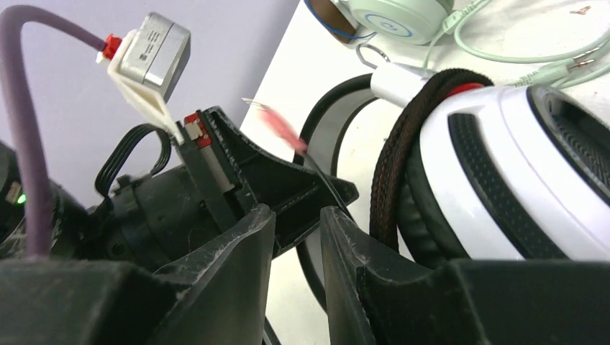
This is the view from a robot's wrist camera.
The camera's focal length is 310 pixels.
[request] Which direction and how far sideways to align the fingertips with the white ear cup seen at (503,165) (mm)? Answer in a sentence.
[reply] To line the gripper up with the white ear cup seen at (503,165), it needs to move 63 millimeters to the right.
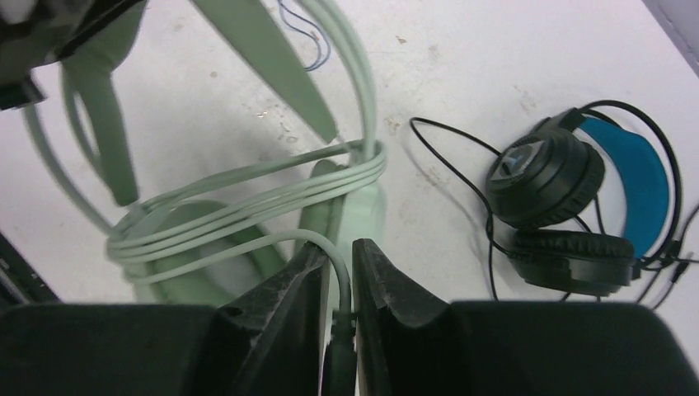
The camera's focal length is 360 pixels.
[request] Which direction and how far sideways to align the fingertips with the blue headband seen at (648,183) (mm)? Answer in a sentence.
[reply] To line the gripper up with the blue headband seen at (648,183), it needs to move 331 millimeters to the right.
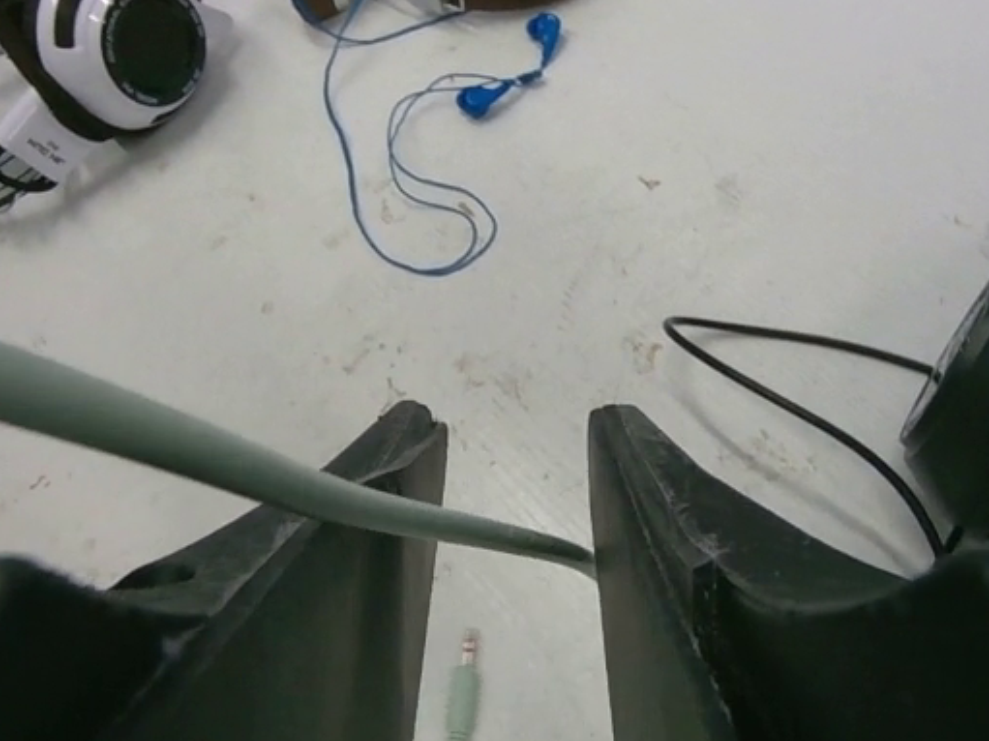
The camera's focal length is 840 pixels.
[request] Which direction and how far sideways to align the fingertips with the green plug seen at (465,703) (mm)? Answer in a sentence.
[reply] To line the gripper up with the green plug seen at (465,703), it needs to move 21 millimeters to the left.
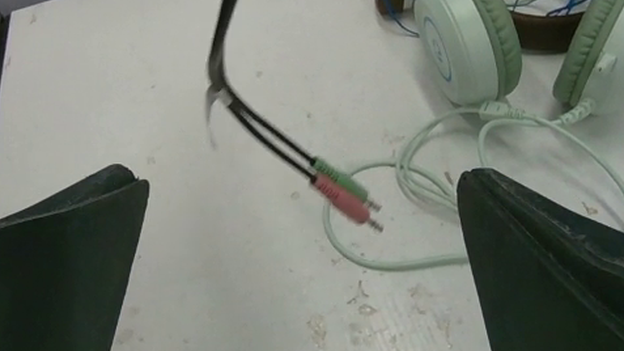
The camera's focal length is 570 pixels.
[request] Which direction and how far sideways to align the fingertips with the mint green headphones seen at (491,33) (mm)? Answer in a sentence.
[reply] To line the gripper up with the mint green headphones seen at (491,33), it needs to move 122 millimeters to the right.
